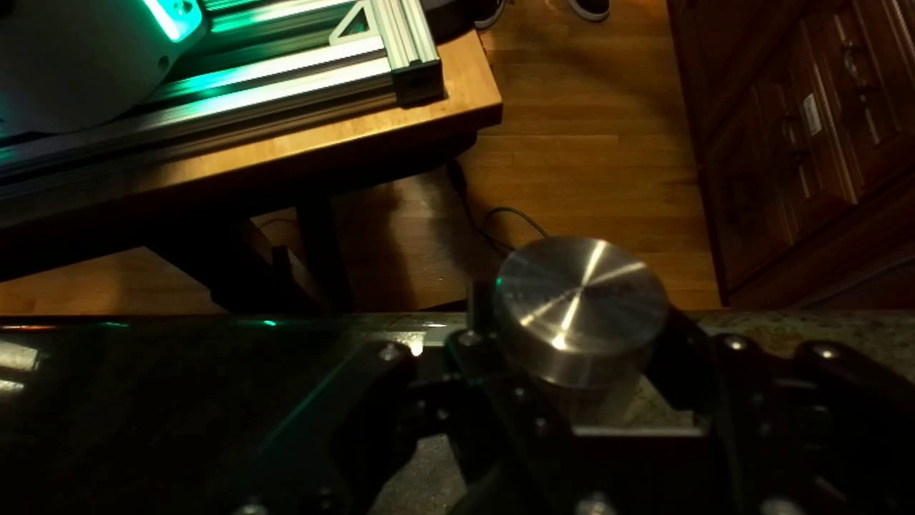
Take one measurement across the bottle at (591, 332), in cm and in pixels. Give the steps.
Physical span ≈ 4.4 cm
Edges: (494, 285), (650, 361)
Apparent span = √((650 - 494)² + (361 - 285)²) = 174 px
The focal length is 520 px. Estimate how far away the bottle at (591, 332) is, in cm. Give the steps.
Depth = focal length × physical span / apparent span = 520 × 4.4 / 174 = 13.1 cm
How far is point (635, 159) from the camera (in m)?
1.446
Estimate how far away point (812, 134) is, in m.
0.898
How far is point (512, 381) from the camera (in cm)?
10.0
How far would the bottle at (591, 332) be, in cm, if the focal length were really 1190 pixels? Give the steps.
Depth = focal length × physical span / apparent span = 1190 × 4.4 / 174 = 30.1 cm
